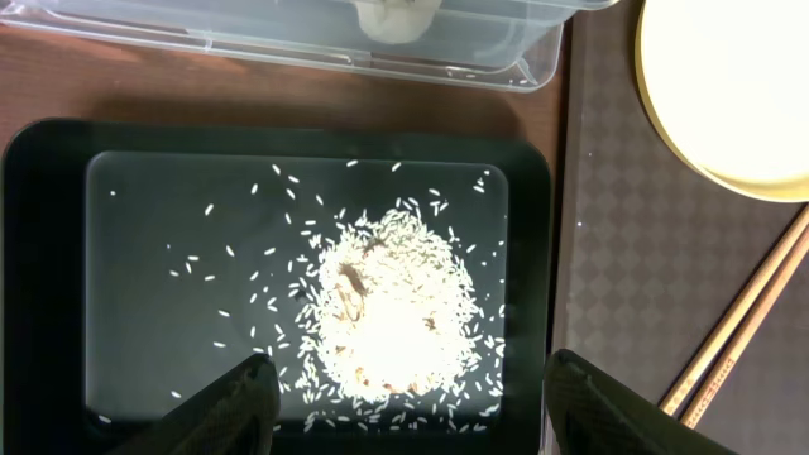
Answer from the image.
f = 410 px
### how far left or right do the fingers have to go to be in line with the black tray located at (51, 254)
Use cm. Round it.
Left 19 centimeters.

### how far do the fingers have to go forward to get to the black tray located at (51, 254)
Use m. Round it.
0.11 meters.

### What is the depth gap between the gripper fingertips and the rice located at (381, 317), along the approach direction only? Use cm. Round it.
13 centimeters.

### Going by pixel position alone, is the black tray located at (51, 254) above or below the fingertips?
Above.

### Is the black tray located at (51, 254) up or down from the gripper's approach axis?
Down.

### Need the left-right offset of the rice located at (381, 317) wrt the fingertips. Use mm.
Left 15 millimeters.

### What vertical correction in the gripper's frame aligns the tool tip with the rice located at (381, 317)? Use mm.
Down 83 millimeters.

